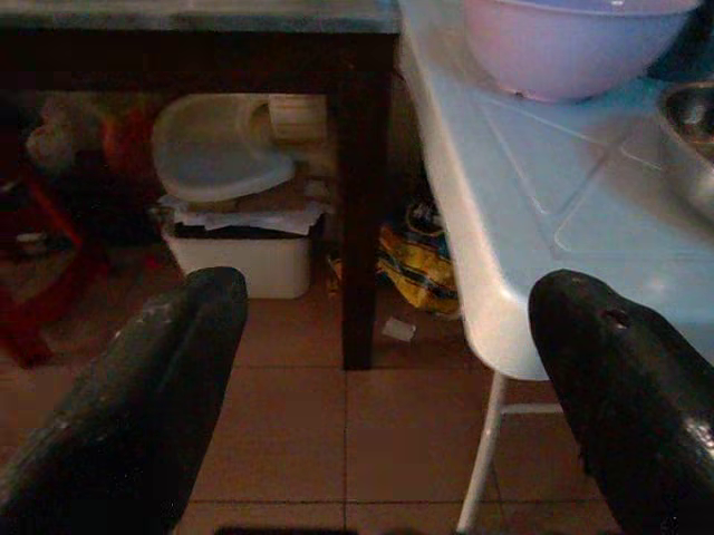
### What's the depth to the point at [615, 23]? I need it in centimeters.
24.7 centimeters

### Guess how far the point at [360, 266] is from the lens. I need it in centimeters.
76.4 centimeters

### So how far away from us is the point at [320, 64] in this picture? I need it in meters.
0.497 meters

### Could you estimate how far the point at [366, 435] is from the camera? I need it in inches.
34.4 inches

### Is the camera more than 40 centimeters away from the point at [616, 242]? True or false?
false

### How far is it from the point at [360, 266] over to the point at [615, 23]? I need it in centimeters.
55.2 centimeters

